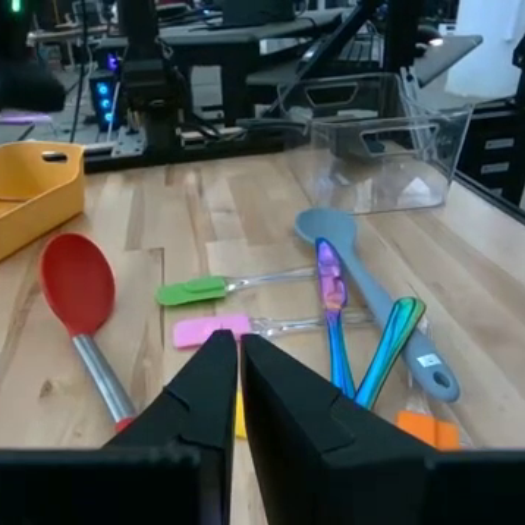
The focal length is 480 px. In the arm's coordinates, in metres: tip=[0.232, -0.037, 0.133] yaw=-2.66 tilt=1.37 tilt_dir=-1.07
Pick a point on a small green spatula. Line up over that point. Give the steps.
Small green spatula: at (207, 288)
Going straight down, the gripper lands: below the image
Error right in the image ≈ -0.014 m
Error up in the image ≈ 0.234 m
Image right, in the arm's axes = (cos(yaw), sin(yaw)) = (cos(-2.66), sin(-2.66)) = (-0.886, -0.463)
Image up, in the arm's axes = (-sin(yaw), cos(yaw)) = (0.463, -0.886)
Move = error right · image right + error up · image up = -0.014 · (-0.886, -0.463) + 0.234 · (0.463, -0.886) = (0.121, -0.201) m
Target = tip + move = (0.232, -0.037) + (0.121, -0.201) = (0.353, -0.238) m
Length of the move = √(0.121² + (-0.201)²) = 0.235 m
Lined up before the move (within 0.02 m)? 0.235 ≥ 0.02, so no
